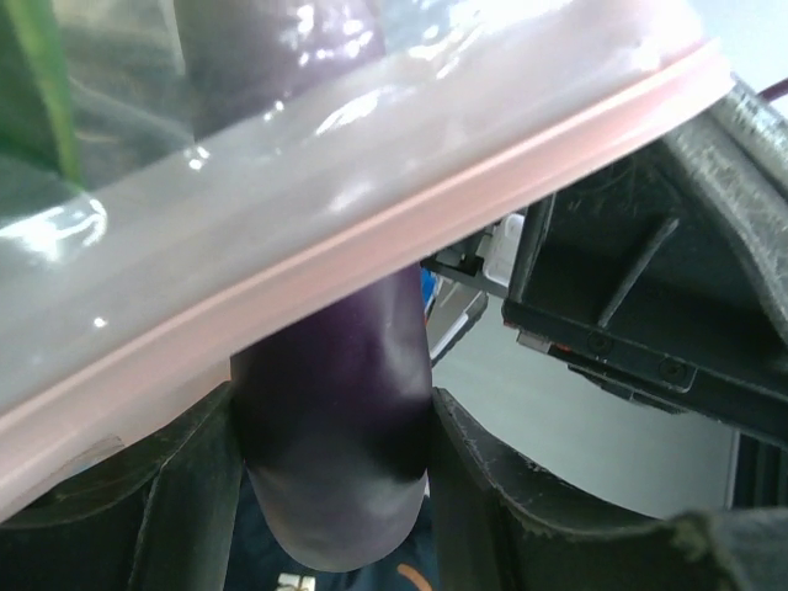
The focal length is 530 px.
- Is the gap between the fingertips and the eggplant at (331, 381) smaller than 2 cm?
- No.
